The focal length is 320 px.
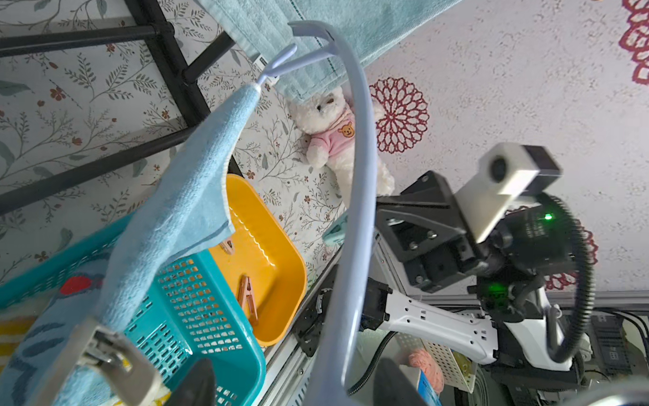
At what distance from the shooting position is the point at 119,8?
450mm

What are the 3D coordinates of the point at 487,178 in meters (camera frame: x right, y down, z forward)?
(0.142, -0.021, 0.292)

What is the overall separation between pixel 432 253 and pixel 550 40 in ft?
1.670

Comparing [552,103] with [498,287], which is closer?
[498,287]

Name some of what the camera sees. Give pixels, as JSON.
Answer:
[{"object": "beige clothespin", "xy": [108, 356]}]

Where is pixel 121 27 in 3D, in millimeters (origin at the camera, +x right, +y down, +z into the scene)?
(-307, -248, 449)

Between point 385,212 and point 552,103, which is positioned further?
point 552,103

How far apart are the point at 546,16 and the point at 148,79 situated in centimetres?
66.8

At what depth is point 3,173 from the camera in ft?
1.051

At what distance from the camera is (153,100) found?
46.7 cm

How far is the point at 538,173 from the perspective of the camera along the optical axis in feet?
0.861

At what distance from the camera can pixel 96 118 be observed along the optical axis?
15.81 inches

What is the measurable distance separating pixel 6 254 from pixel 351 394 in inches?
20.78

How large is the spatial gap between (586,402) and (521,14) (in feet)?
2.173

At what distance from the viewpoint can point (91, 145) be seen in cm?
39.2

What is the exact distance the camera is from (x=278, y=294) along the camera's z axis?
56.9 centimetres

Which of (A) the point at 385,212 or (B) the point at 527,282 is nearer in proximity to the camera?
(A) the point at 385,212

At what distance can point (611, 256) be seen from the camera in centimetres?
69.8
